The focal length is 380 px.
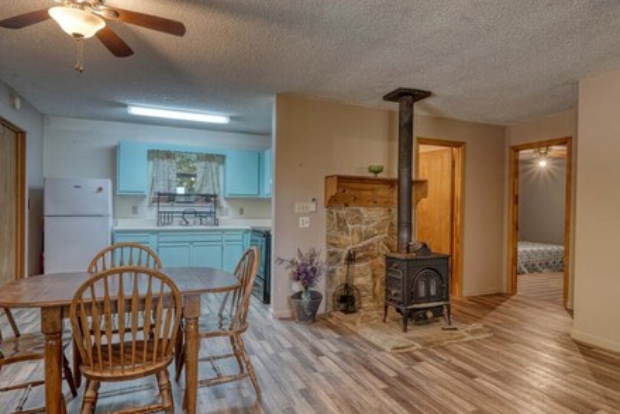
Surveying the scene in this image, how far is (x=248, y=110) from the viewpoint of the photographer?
16.0ft

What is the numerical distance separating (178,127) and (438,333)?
4666 millimetres

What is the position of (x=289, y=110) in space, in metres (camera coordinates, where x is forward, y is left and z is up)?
(4.21, 0.22, 1.06)

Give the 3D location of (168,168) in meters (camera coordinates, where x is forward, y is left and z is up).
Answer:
(5.87, 2.14, 0.59)

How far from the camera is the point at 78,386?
2.54 m

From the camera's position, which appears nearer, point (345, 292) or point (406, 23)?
point (406, 23)

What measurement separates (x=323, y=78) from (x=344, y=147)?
3.52ft

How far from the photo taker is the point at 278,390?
2519 mm

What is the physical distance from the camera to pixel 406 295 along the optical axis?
12.2 ft

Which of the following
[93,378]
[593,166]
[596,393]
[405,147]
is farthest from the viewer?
[405,147]

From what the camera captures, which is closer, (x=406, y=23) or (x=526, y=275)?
(x=406, y=23)

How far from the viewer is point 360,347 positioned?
3.31m

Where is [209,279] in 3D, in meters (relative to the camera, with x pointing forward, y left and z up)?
(2.40, 0.63, -0.46)

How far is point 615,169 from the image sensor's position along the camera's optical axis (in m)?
3.17

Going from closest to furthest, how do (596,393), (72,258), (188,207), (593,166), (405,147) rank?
1. (596,393)
2. (593,166)
3. (405,147)
4. (72,258)
5. (188,207)

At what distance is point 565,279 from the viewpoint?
460 cm

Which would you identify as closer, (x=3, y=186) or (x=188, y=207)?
(x=3, y=186)

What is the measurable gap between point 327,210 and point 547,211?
6.65 meters

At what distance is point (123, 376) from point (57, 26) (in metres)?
2.41

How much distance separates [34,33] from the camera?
9.29 feet

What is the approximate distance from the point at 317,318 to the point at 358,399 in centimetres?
176

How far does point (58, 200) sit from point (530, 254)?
7.39 metres

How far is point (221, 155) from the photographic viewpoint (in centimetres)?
605
